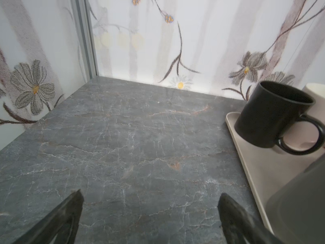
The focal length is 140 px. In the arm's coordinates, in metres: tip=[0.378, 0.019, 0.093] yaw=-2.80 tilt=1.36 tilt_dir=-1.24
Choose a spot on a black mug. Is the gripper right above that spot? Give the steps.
Black mug: pixel (273, 114)
Where the gripper would land: (143, 238)
Error right in the picture ≈ 0.212 m
Error up in the picture ≈ 0.141 m
Picture right, in the arm's axes = (cos(yaw), sin(yaw)) = (cos(-2.80), sin(-2.80)) = (-0.942, -0.335)
Picture up, in the arm's axes = (-sin(yaw), cos(yaw)) = (0.335, -0.942)
Move = error right × picture right + error up × picture up = 0.212 × (-0.942, -0.335) + 0.141 × (0.335, -0.942) = (-0.152, -0.204) m
Target = tip + move = (0.378, 0.019) + (-0.152, -0.204) = (0.226, -0.185) m
Length of the move = √((-0.152)² + (-0.204)²) = 0.254 m
Lined up (within 0.02 m)? 0.254 ≥ 0.02, so no
